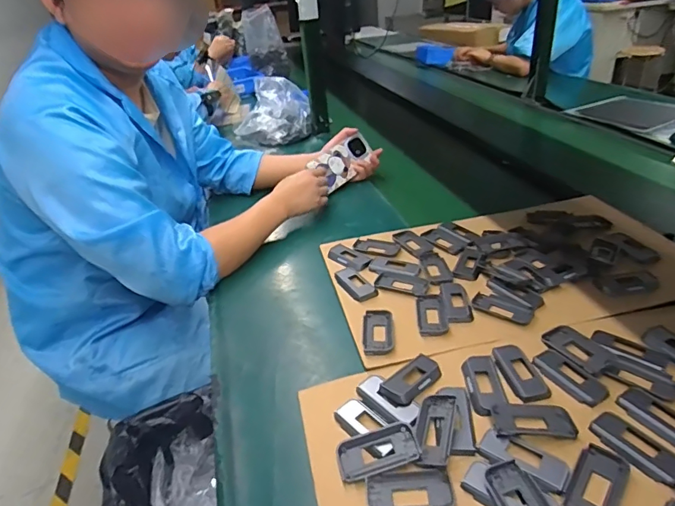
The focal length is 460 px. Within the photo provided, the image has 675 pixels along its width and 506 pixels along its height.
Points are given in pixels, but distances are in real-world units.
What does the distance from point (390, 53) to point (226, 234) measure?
1.825m

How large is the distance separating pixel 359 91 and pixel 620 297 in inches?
86.57

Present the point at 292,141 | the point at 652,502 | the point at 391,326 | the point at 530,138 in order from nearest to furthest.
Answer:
the point at 652,502 < the point at 391,326 < the point at 292,141 < the point at 530,138

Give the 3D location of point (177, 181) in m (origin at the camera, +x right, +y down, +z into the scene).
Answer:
(-0.300, -0.135, 0.866)

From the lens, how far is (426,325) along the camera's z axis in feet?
1.896

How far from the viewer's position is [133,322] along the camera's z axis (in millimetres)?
836

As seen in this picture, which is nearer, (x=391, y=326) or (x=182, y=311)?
(x=391, y=326)

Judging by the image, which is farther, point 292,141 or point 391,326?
point 292,141

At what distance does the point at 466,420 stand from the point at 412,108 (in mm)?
1921

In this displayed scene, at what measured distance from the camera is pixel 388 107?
247.0 centimetres

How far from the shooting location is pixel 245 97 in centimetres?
172.3

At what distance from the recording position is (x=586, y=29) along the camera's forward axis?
1727 mm

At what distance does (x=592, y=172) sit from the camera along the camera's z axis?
1395mm

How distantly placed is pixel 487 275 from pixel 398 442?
309 millimetres

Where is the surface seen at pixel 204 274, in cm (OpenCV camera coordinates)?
(-20.1, 3.2, 69.6)

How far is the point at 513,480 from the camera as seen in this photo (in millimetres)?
393

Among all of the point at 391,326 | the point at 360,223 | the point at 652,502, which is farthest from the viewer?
the point at 360,223

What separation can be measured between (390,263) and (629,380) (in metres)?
0.335

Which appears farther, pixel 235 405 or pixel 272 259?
pixel 272 259

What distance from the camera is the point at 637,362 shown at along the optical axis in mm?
491

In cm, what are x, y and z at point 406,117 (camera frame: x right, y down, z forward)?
(33.5, -66.3, 224.6)

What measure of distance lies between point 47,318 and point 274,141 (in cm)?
68.7

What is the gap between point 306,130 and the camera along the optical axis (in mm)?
1259
